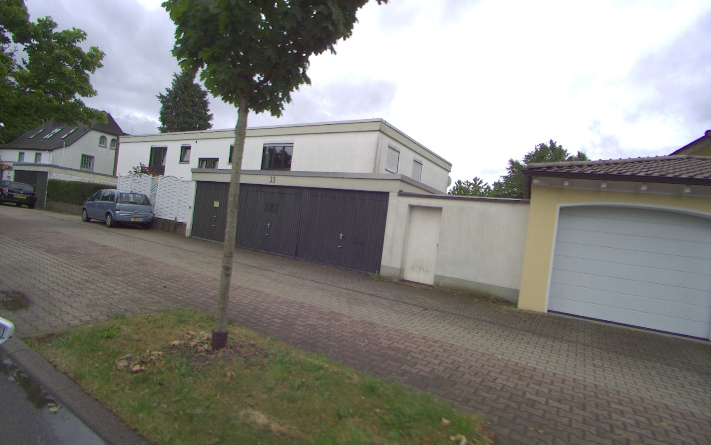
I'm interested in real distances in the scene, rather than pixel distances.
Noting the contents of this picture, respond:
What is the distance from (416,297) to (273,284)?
9.92 feet

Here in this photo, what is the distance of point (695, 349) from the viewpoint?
599cm

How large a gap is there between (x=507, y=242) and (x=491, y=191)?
3051 cm

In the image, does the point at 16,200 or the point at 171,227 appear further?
the point at 16,200

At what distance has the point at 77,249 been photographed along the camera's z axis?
9287 millimetres

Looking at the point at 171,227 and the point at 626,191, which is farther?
the point at 171,227

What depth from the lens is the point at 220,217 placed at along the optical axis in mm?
14383

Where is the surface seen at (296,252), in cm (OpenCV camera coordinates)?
(-200, 64, 1211)

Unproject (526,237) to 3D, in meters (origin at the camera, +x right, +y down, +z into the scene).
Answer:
(3.82, 0.12, 8.23)

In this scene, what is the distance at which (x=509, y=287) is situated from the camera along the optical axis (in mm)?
8362

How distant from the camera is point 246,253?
40.3ft

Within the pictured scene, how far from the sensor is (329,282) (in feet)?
28.1

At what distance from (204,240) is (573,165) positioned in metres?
13.0

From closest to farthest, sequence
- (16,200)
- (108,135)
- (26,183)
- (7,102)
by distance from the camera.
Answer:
(7,102) < (16,200) < (26,183) < (108,135)

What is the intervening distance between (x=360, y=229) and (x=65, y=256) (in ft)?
23.5

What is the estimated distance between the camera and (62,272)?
6.55 m

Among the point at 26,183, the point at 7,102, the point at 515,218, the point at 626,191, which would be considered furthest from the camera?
the point at 26,183

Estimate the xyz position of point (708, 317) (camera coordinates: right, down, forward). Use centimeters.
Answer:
(648, 151, 673)

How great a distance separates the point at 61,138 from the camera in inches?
1628

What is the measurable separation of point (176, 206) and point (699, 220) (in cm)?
1740

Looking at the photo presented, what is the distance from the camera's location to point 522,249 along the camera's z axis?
8.30 m

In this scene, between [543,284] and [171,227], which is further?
[171,227]

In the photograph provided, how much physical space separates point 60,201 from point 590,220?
28630mm
